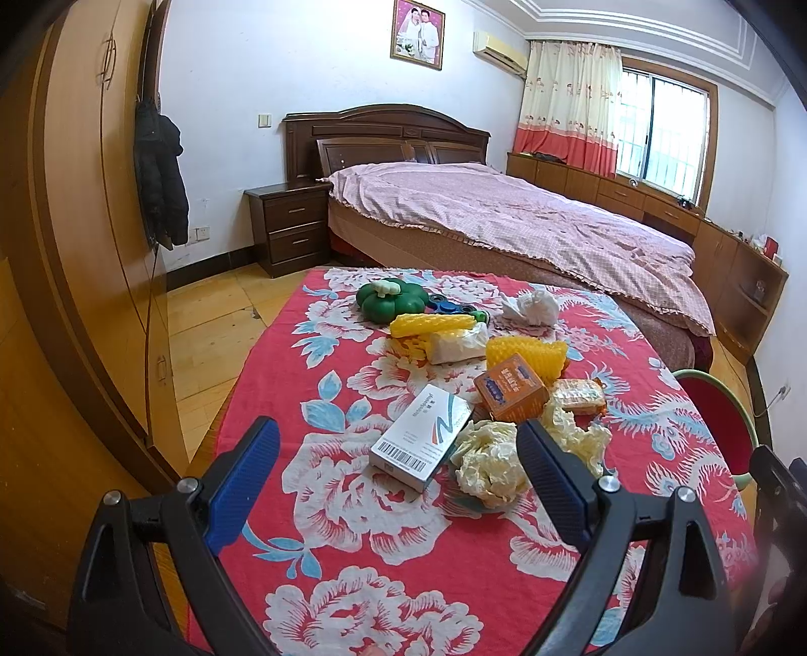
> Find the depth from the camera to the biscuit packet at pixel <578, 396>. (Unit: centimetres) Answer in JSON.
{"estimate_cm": 26.3}
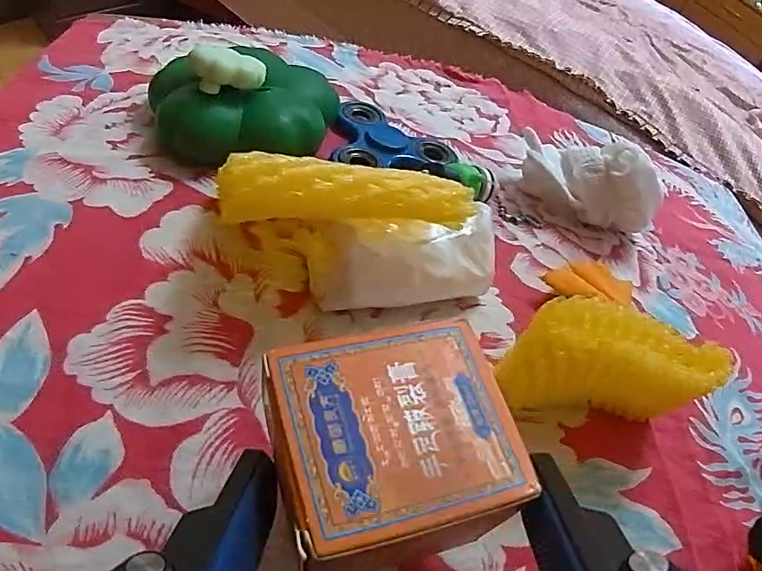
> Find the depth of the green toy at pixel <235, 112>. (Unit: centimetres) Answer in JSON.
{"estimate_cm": 21.1}
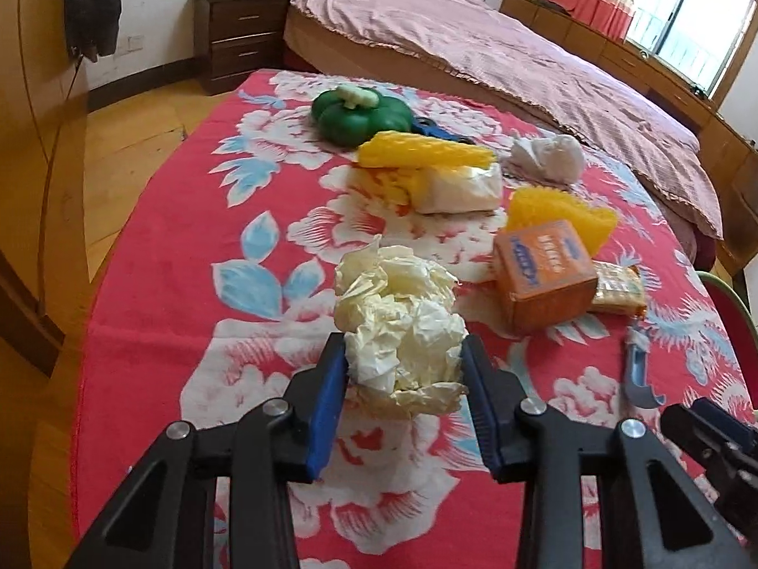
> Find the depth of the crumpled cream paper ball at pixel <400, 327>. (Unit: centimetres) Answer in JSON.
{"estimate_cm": 11.4}
